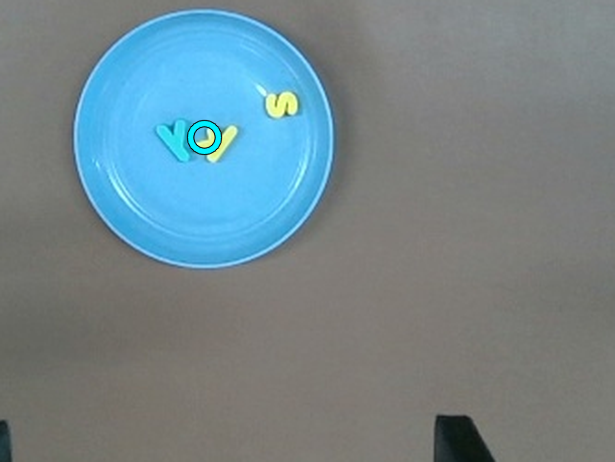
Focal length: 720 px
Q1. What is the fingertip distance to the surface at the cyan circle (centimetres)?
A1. About 41.0 cm.

